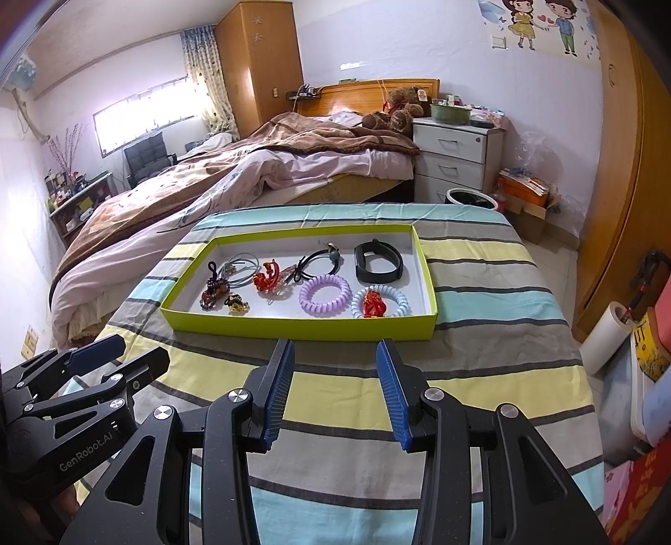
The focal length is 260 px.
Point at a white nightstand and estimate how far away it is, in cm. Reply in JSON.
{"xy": [460, 156], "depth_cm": 100.4}
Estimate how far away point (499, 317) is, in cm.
21.4
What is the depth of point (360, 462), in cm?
14.2
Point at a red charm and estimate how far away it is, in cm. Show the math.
Pixel: (264, 284)
Edge pixels: (257, 290), (278, 264)
Span in the image = √((278 − 257)² + (290 − 264)²) = 33 px
Physical span ≈ 3.6 cm
Depth = focal length × physical span ÷ span in the image = 260 × 3.6 ÷ 33 = 28.4 cm
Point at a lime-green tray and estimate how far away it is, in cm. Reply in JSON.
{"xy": [185, 318], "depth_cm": 23.3}
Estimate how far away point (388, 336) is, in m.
0.212
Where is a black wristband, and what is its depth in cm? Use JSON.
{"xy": [385, 250], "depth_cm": 29.9}
